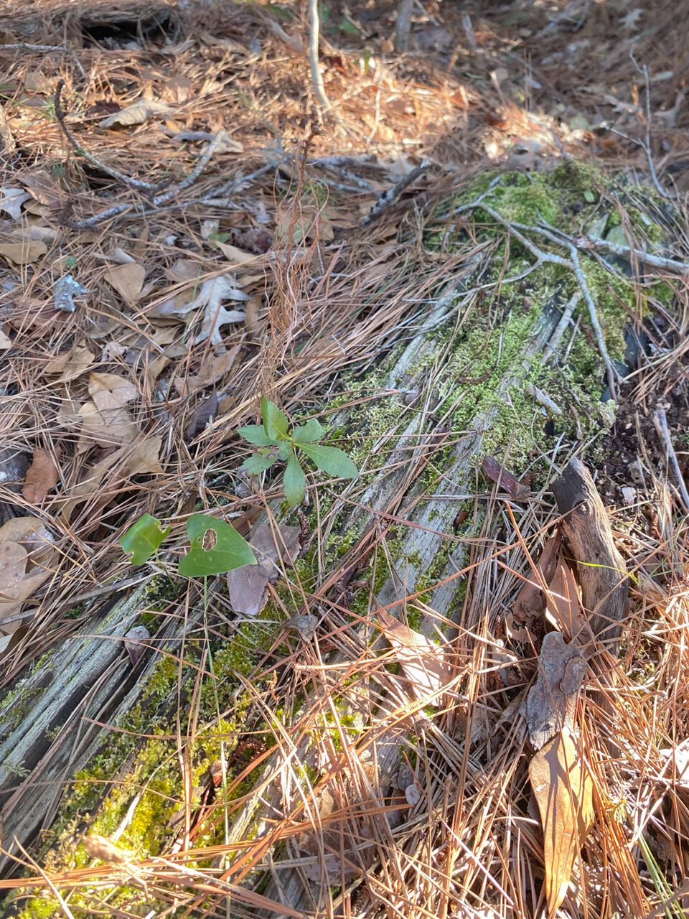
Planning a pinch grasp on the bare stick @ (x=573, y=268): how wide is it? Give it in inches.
0.4 inches
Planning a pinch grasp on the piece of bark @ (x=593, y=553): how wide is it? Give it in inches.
1.6 inches
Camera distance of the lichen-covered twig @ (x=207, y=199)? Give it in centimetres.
88.1 centimetres
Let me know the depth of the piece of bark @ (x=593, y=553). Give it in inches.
24.0 inches
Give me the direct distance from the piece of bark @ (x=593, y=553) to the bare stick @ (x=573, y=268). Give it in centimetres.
38.6 centimetres
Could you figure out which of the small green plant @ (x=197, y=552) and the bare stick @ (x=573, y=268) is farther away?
the bare stick
